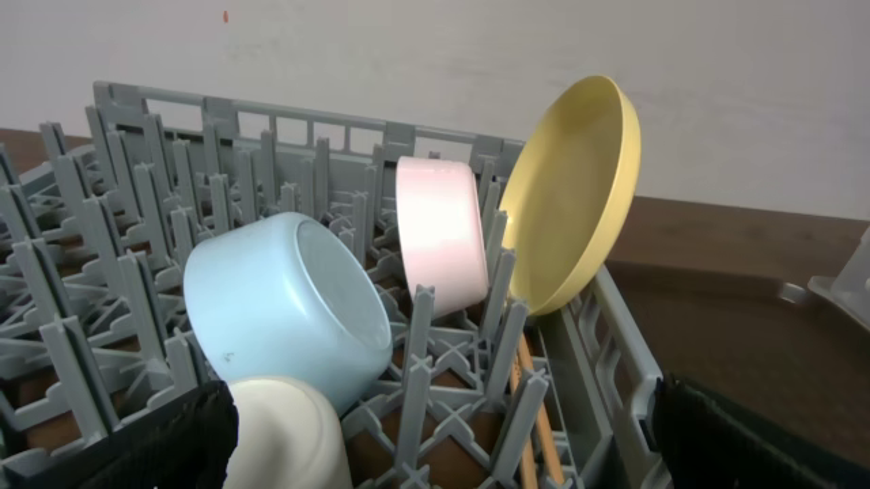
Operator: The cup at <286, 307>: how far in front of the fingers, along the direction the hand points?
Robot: Approximately 8.5 centimeters
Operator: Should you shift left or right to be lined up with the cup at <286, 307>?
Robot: Left
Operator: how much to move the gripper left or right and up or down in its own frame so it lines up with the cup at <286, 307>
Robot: 6.4 centimeters left / 3.4 centimeters down
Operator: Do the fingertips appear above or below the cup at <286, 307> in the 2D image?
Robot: Below
